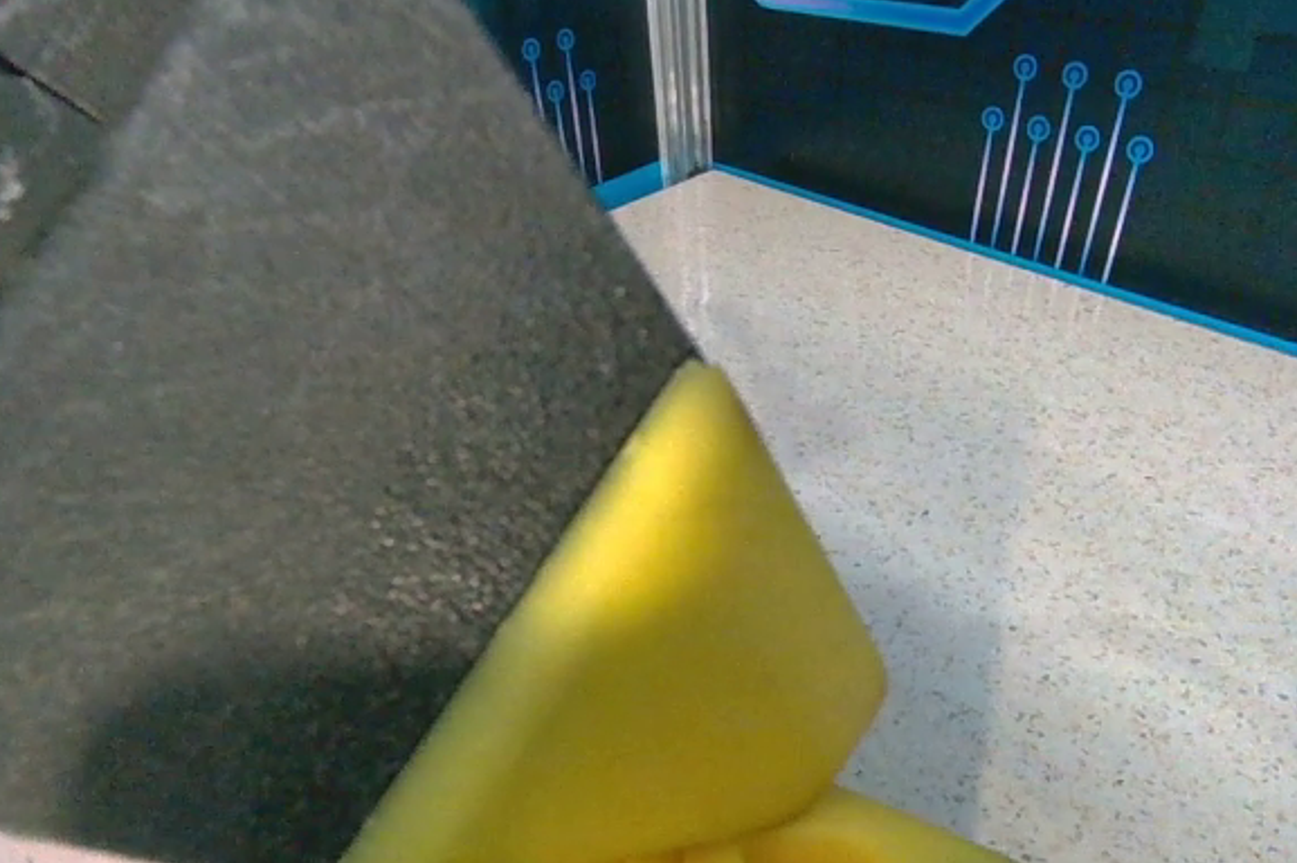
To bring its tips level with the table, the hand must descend 8.6 in.
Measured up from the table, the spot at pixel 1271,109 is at 4.9 in.
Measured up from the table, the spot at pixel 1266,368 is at 0.0 in.
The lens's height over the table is 12.0 in.
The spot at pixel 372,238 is 11.3 in above the table.
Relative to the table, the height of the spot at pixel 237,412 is 11.0 in.
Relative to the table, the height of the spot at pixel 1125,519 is 0.0 in.
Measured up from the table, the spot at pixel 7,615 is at 10.8 in.
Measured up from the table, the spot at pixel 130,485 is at 10.9 in.
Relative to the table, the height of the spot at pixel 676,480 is 10.8 in.
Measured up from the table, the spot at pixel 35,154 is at 11.5 in.
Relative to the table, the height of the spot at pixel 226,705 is 10.5 in.
